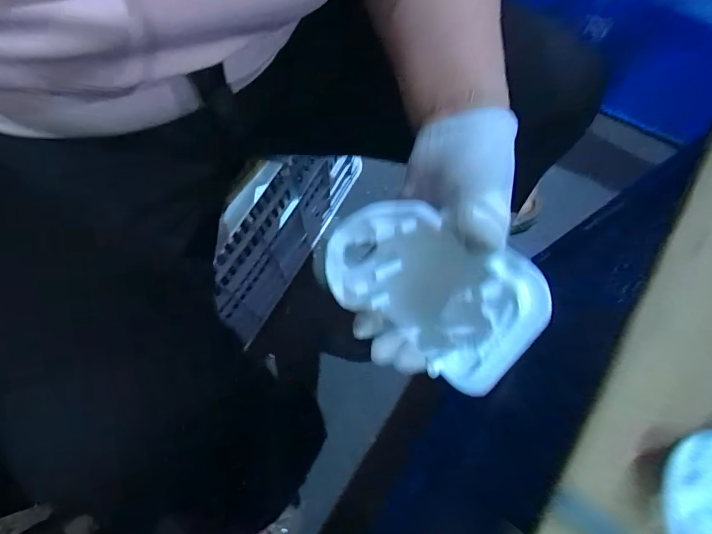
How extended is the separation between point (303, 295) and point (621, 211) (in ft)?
1.69

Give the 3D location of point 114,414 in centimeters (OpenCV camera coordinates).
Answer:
(-39.3, 24.1, 64.0)

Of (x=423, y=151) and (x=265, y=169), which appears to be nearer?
(x=423, y=151)

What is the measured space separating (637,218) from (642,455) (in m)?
0.30

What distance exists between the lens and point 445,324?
215 millimetres

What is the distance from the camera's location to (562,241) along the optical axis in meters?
0.61

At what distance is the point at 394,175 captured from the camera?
0.71 meters

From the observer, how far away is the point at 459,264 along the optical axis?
19.7 cm

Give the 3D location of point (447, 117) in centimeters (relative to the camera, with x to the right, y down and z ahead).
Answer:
(5.6, -9.2, 24.3)

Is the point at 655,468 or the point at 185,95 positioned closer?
the point at 655,468

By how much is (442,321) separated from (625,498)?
113mm

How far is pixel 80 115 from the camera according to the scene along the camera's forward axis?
0.27m

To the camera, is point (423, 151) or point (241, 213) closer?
point (423, 151)

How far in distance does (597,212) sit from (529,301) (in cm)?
43.2

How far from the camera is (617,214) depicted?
1.494 feet

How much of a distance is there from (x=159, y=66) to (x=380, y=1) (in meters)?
0.19

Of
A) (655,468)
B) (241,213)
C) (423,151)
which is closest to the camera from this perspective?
(655,468)

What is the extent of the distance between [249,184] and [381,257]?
288 millimetres

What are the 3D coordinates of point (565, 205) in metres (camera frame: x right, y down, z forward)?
(0.344, -0.102, 0.646)

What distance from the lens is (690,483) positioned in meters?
0.17

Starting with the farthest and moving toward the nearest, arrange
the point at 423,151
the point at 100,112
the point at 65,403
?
1. the point at 65,403
2. the point at 100,112
3. the point at 423,151

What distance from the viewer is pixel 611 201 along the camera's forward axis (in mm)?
489

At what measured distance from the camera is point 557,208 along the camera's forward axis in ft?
2.22
